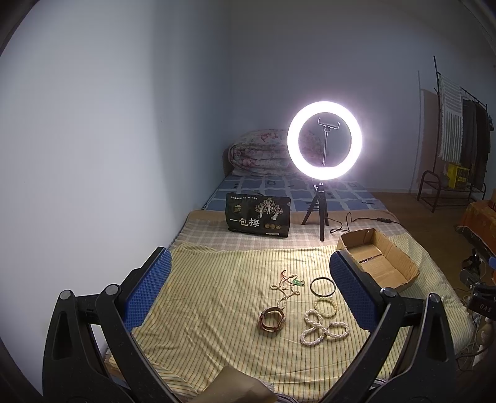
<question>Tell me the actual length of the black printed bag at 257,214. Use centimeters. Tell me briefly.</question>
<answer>I'd guess 23.7 cm.</answer>
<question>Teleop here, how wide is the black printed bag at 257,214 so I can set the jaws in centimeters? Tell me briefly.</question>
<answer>roughly 14.5 cm</answer>
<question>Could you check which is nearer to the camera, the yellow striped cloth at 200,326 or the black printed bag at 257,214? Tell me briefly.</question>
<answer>The yellow striped cloth is closest.</answer>
